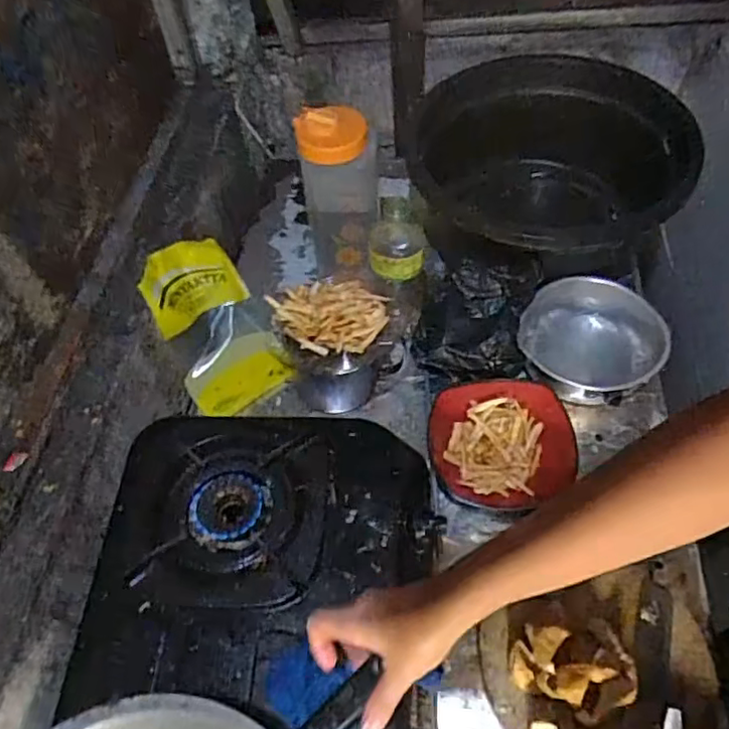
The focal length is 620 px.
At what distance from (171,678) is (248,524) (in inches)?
6.50

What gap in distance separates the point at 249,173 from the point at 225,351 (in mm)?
414

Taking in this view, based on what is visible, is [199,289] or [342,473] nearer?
[342,473]

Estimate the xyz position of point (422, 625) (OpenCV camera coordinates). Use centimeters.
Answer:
(3.8, 17.2, 40.6)

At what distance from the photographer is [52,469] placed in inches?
28.02

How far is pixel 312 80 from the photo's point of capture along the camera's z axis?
1245 mm

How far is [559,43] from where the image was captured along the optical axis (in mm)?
1159

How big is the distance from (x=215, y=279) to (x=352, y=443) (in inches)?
14.30

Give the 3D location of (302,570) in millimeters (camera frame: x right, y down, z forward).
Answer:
(-65, 215, 644)

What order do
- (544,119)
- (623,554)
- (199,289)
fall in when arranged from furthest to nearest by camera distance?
(544,119), (199,289), (623,554)

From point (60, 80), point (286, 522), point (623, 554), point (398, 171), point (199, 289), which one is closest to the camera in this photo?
point (623, 554)

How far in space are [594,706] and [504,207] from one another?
816 millimetres

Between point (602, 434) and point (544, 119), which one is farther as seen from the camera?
point (544, 119)

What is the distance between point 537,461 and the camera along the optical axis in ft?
2.637

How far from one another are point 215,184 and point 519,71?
1.804ft

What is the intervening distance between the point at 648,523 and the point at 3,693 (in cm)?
61.1

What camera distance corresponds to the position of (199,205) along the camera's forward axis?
1015 mm

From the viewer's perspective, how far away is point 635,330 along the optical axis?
886mm

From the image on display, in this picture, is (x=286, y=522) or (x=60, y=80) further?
(x=60, y=80)

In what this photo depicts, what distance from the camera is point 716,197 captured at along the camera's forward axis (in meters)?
0.942

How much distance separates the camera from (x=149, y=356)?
0.862 metres

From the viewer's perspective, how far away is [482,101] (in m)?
1.058

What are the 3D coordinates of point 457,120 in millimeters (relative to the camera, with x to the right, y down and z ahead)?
(163, -426, 1075)
